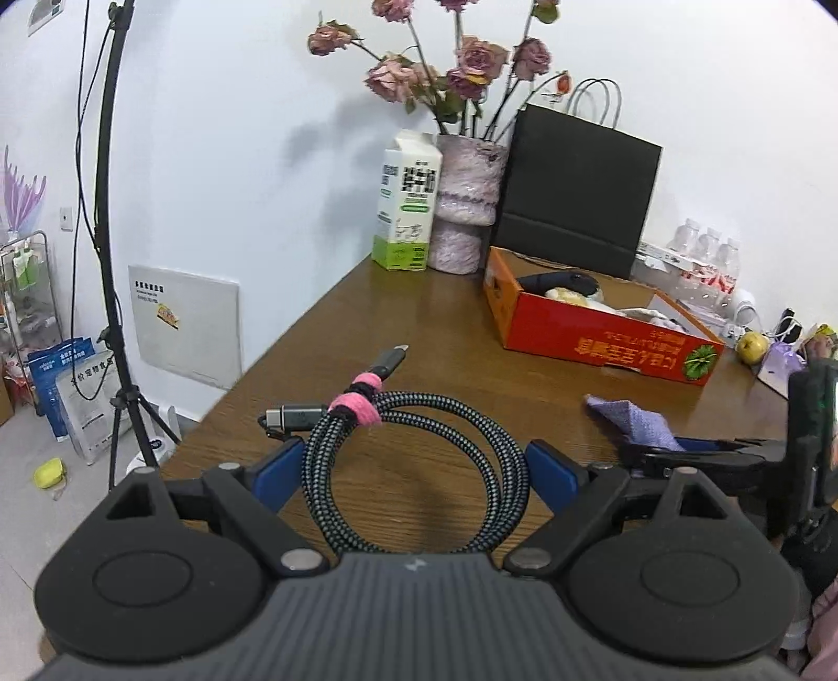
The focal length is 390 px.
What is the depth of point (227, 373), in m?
1.020
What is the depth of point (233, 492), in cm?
8.1
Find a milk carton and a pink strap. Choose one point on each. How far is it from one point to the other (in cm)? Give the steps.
Milk carton: at (411, 159), depth ≈ 56.5 cm
Pink strap: at (362, 407), depth ≈ 16.1 cm
Gap in the image plane ≈ 32.4 cm
Depth gap = 56.5 - 16.1 = 40.4 cm
Straight-line distance = √(gap in the image plane² + depth gap²) = √(32.4² + 40.4²) = 51.8 cm
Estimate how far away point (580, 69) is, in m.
0.573
